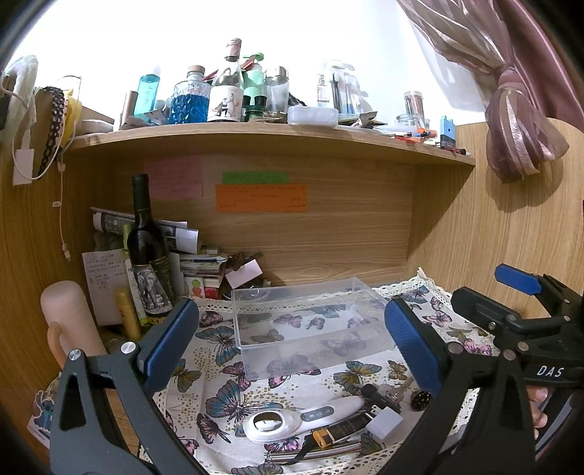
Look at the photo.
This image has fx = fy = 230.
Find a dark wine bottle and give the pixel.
(149,255)
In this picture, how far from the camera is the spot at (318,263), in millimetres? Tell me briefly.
549 millimeters, roughly.
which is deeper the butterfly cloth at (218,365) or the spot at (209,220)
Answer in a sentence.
The spot at (209,220) is farther.
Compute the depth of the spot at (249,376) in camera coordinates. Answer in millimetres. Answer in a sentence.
Its depth is about 262 millimeters.
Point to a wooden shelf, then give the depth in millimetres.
(255,135), 261 millimeters
